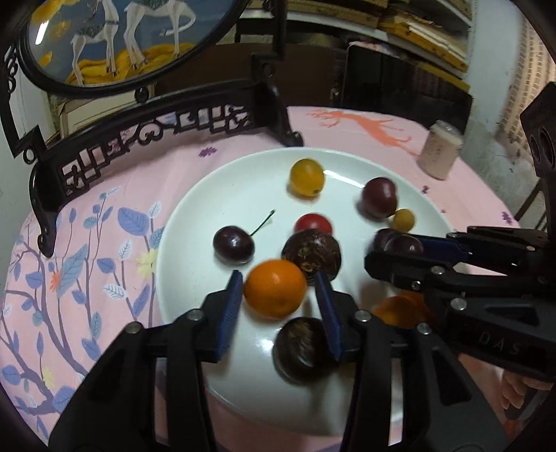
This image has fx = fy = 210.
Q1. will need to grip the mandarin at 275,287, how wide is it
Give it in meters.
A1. 0.035 m

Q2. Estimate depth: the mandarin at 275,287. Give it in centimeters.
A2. 10.9 cm

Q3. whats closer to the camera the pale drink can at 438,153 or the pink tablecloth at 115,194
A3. the pink tablecloth

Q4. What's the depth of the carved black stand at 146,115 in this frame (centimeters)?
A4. 20.1 cm

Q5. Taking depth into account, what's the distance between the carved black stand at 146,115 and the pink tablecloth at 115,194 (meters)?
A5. 0.103 m

